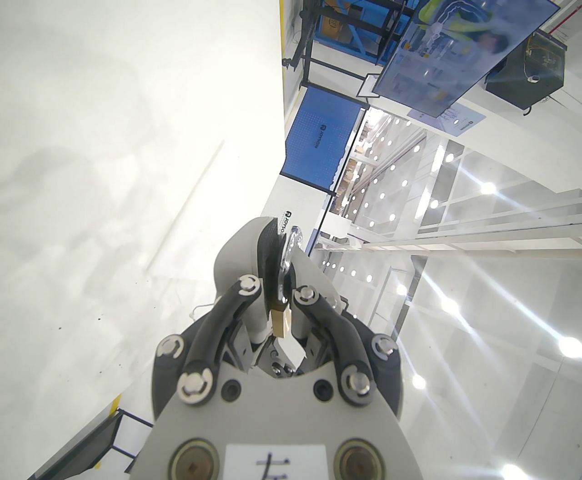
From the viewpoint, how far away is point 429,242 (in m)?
4.65

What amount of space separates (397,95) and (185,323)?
9.721 ft

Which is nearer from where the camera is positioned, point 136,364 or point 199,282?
point 136,364

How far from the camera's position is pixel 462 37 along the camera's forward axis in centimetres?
146.2

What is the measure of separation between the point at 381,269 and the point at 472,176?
306.4 centimetres

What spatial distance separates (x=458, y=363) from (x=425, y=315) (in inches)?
42.19

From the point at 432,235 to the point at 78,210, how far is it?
5838 mm

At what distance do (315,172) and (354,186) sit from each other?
366.2cm

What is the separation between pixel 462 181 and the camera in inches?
170.58

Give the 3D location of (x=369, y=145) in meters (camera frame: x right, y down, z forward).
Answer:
(2.342, -2.563, 5.813)

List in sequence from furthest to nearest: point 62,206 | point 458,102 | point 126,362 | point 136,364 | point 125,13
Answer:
point 458,102
point 136,364
point 126,362
point 62,206
point 125,13

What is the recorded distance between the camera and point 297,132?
10.951 feet

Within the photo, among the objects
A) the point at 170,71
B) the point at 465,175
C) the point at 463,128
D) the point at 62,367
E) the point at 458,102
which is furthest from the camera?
the point at 465,175

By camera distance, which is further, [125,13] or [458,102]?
[458,102]

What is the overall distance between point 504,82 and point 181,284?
390.9cm

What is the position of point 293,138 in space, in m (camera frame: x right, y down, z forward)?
(0.165, -1.561, 3.338)

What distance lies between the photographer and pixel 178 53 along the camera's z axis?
159 mm

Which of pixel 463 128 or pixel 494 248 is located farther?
pixel 494 248

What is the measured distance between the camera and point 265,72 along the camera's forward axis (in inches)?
12.49

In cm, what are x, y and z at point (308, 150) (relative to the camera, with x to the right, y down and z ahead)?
(40.1, -137.7, 332.2)

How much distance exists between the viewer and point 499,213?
12.005 ft

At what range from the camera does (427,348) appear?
4604 millimetres

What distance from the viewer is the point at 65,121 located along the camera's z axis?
0.11 metres
